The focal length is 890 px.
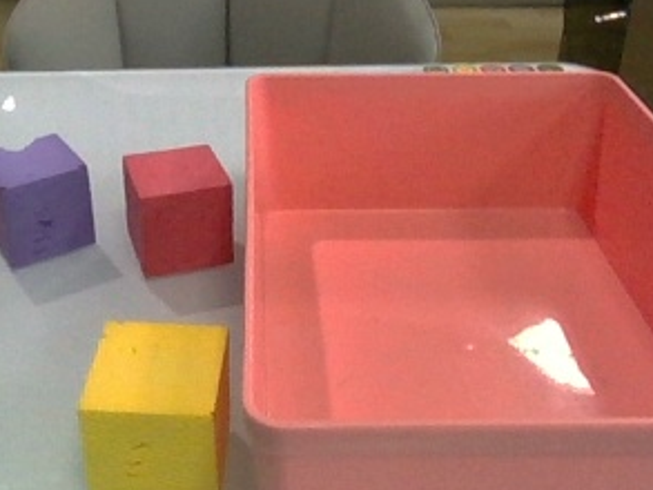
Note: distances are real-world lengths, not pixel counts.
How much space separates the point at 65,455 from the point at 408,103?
322mm

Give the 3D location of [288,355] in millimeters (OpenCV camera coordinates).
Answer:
(-22, 62, 511)

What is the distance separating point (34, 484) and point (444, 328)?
25.0 cm

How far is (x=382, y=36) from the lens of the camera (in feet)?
3.33

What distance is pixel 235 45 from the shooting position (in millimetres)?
1084

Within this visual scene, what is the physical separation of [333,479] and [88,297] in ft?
0.87

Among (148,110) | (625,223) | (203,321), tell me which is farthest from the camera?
(148,110)

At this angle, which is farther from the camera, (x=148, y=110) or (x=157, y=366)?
(x=148, y=110)

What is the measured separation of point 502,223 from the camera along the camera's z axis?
0.64 metres

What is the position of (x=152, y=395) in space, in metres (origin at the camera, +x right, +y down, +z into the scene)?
(-0.076, 0.065, 0.384)

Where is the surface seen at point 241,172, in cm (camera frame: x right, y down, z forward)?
(-6.6, -5.6, 68.6)

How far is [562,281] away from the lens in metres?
0.58

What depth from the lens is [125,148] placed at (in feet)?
2.34

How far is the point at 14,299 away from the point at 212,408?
22.3 centimetres

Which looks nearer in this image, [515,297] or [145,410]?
[145,410]

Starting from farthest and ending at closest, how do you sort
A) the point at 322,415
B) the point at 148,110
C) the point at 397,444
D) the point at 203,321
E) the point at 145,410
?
the point at 148,110, the point at 203,321, the point at 322,415, the point at 145,410, the point at 397,444

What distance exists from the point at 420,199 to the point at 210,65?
525 millimetres

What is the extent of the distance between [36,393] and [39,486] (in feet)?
0.22

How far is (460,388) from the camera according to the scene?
1.630 ft

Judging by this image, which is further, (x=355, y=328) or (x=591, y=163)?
(x=591, y=163)

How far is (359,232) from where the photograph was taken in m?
0.62

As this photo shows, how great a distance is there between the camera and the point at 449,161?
63.1 cm

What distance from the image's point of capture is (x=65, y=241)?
578 mm
